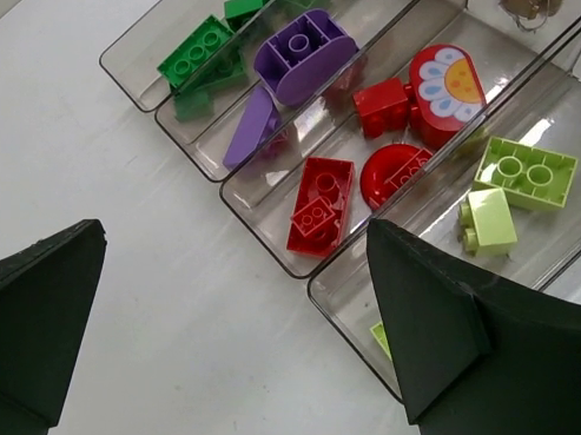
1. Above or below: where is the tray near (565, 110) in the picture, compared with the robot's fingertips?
Above.
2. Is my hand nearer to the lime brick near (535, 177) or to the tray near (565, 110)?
The lime brick.
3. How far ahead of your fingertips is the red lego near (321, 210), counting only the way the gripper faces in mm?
83 mm.
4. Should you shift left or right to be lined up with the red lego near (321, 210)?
Right.
